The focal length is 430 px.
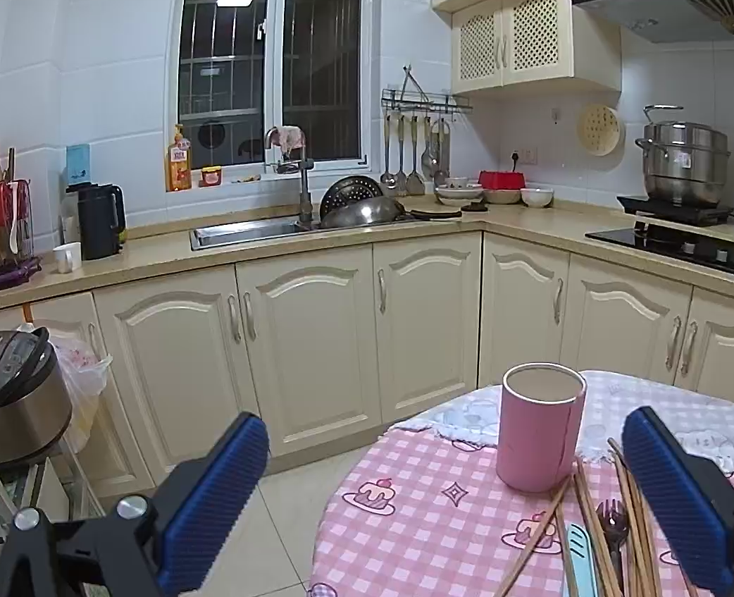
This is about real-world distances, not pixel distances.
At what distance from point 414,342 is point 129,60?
5.058ft

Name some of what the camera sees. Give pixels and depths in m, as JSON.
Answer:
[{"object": "pink checked cloth", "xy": [411, 554], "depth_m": 0.324}, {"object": "pink cylindrical holder", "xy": [538, 427], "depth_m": 0.355}, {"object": "dark fork", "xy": [613, 519], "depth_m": 0.311}, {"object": "light blue knife", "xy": [578, 563], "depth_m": 0.278}]

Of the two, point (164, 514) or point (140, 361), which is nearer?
point (164, 514)

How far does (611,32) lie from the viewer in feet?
4.116

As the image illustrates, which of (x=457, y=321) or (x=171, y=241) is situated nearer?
(x=171, y=241)

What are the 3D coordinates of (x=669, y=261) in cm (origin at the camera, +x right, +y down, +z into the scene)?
(71.9, -8.8, 85.6)

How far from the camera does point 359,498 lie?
0.397m

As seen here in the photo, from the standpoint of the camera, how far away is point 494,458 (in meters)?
0.437

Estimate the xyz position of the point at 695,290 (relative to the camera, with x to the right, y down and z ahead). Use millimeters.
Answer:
(751, -17, 793)

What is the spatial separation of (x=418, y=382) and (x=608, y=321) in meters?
0.737

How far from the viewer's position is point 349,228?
56.42 inches

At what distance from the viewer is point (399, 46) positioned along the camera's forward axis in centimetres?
174.6

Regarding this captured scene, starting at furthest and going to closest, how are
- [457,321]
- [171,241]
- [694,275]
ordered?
[457,321] → [171,241] → [694,275]

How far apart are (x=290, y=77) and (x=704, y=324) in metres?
1.767

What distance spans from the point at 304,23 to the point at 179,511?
200.3 cm

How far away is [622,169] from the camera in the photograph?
4.800 feet

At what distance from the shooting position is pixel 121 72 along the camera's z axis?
1.301 m

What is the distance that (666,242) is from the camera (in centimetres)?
99.9
